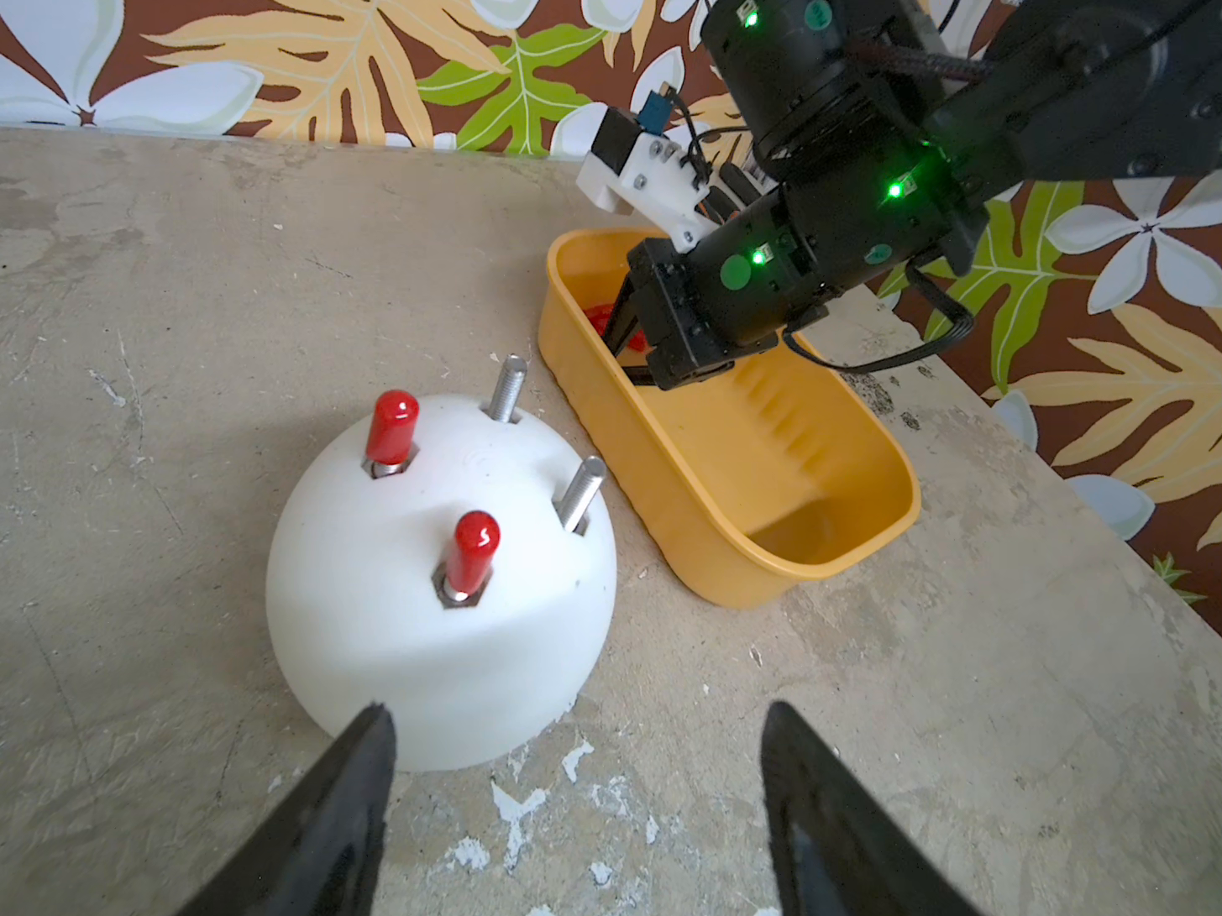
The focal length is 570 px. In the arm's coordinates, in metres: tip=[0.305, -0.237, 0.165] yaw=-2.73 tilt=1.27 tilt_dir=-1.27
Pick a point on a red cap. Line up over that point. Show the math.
Red cap: pixel (396, 412)
Going straight down, the gripper lands at: (438, 882)
Error right in the image ~ -0.046 m
Error up in the image ~ 0.074 m
Image right, in the arm's axes = (cos(yaw), sin(yaw)) = (cos(-2.73), sin(-2.73)) = (-0.916, -0.400)
Image up, in the arm's axes = (-sin(yaw), cos(yaw)) = (0.400, -0.916)
Move = error right * image right + error up * image up = -0.046 * (-0.916, -0.400) + 0.074 * (0.400, -0.916) = (0.072, -0.049) m
Target = tip + move = (0.305, -0.237) + (0.072, -0.049) = (0.377, -0.286) m
Length of the move = sqrt(0.072**2 + (-0.049)**2) = 0.087 m
Lined up before moving (within 0.02 m)? 0.087 >= 0.02, so no
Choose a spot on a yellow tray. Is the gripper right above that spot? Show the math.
Yellow tray: pixel (766, 478)
Going straight down, the gripper lands at: (438, 882)
Error right in the image ~ 0.181 m
Error up in the image ~ 0.209 m
Image right, in the arm's axes = (cos(yaw), sin(yaw)) = (cos(-2.73), sin(-2.73)) = (-0.916, -0.400)
Image up, in the arm's axes = (-sin(yaw), cos(yaw)) = (0.400, -0.916)
Move = error right * image right + error up * image up = 0.181 * (-0.916, -0.400) + 0.209 * (0.400, -0.916) = (-0.082, -0.264) m
Target = tip + move = (0.305, -0.237) + (-0.082, -0.264) = (0.223, -0.501) m
Length of the move = sqrt((-0.082)**2 + (-0.264)**2) = 0.276 m
Lined up (within 0.02 m)? 0.276 >= 0.02, so no
